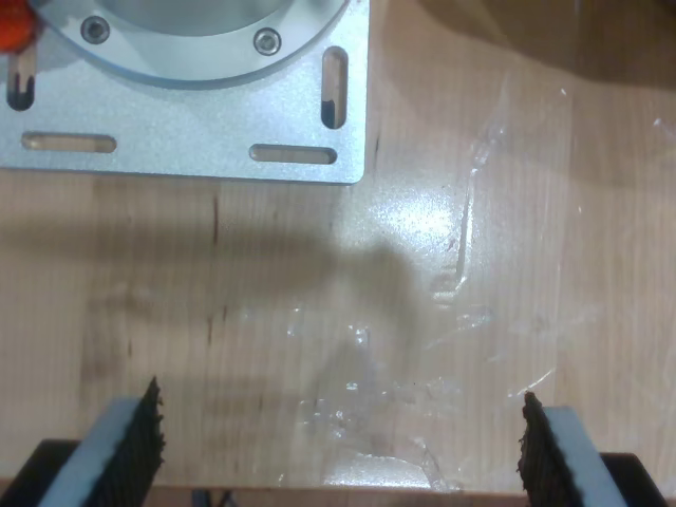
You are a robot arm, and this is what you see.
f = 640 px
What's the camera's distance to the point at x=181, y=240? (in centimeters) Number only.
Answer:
23.2
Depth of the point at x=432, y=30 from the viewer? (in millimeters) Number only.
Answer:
245
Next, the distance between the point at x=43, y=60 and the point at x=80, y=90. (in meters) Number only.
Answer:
0.015
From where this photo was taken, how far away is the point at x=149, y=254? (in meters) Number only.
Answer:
0.230
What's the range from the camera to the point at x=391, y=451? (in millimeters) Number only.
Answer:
243
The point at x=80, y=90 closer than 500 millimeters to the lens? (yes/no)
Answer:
Yes
